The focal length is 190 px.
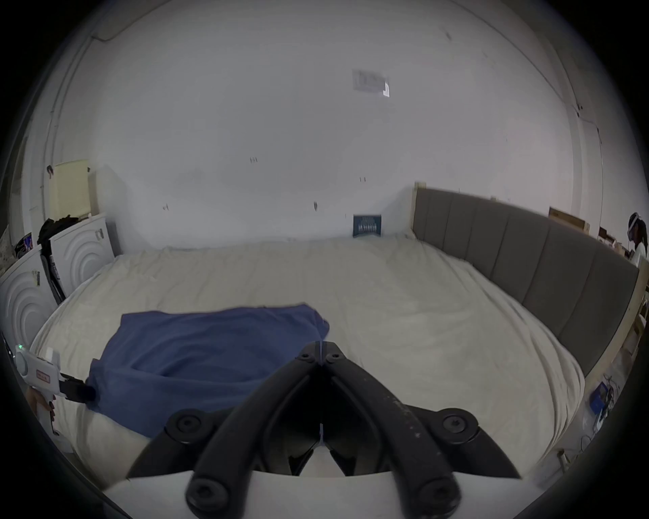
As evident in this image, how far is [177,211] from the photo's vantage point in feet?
3.09

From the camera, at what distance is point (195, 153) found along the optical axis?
0.83m

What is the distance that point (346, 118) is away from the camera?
86.7 cm

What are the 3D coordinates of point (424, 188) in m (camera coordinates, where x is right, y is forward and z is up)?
(0.537, 0.900, 0.387)

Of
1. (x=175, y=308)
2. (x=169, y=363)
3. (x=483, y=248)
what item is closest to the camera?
(x=169, y=363)

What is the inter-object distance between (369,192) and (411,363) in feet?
3.11

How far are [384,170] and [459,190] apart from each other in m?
0.61

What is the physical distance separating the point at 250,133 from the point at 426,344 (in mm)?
1171

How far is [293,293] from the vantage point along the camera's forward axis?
0.54 metres

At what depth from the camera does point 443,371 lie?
0.915 ft

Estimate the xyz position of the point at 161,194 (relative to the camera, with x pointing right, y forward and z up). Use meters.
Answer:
(-1.037, 0.881, 0.419)

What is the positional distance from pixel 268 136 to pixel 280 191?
0.32 metres

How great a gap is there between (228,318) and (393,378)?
14.75 inches

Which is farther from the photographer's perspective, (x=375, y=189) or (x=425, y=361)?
(x=375, y=189)

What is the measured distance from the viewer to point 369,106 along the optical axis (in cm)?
84.2

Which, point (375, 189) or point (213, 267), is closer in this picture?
point (213, 267)

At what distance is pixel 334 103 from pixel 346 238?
2.528ft

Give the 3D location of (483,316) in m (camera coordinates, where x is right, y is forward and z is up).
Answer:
(0.415, 0.376, -0.148)

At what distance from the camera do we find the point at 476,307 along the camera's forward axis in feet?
1.35

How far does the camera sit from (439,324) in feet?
1.27

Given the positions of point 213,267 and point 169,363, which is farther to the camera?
point 213,267

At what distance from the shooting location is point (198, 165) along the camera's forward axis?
2.831 ft

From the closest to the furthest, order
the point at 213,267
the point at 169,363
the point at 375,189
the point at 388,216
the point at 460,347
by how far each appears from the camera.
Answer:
1. the point at 169,363
2. the point at 460,347
3. the point at 213,267
4. the point at 375,189
5. the point at 388,216
